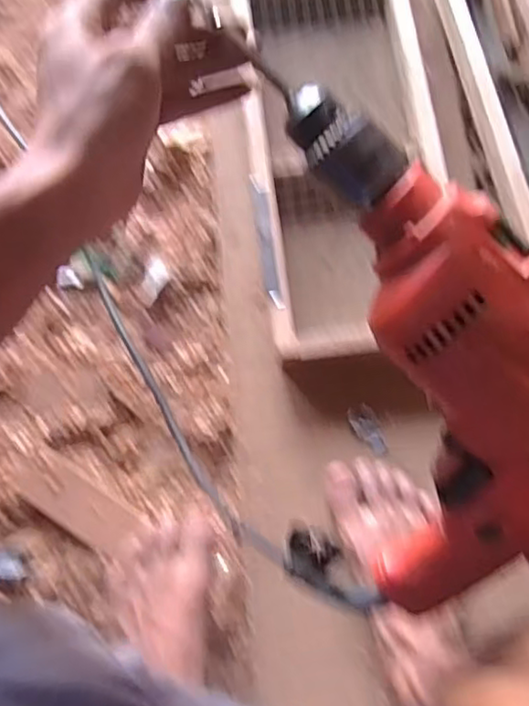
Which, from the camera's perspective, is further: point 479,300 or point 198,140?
point 198,140

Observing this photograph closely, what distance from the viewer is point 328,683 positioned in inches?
23.75

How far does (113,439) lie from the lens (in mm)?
666

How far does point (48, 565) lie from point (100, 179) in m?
0.478

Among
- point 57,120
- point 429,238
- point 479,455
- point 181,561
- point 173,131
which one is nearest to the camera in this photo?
point 57,120

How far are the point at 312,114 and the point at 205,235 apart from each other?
0.399 meters

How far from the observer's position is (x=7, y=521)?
66.1 centimetres

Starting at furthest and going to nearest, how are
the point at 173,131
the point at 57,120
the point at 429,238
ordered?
the point at 173,131
the point at 429,238
the point at 57,120

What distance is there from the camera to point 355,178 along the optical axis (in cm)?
29.4

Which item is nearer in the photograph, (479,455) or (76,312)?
(479,455)

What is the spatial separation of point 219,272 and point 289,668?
0.375m

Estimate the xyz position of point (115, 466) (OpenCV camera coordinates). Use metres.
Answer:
(-0.147, 0.110, 0.663)

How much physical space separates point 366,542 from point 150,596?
7.94 inches

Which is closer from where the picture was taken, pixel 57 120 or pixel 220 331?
pixel 57 120

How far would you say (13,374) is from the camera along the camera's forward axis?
67.6 cm

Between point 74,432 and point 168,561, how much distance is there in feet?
0.510

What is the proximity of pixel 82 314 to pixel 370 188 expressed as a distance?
1.506ft

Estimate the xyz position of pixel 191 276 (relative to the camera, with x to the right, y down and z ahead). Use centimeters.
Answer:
(-7.7, -8.2, 68.2)

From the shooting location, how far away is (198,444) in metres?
0.672

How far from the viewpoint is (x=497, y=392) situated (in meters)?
0.304

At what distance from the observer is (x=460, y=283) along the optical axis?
0.292 metres

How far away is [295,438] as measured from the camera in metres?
0.622

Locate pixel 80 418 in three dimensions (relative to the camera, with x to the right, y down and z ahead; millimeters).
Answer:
(-183, 64, 664)
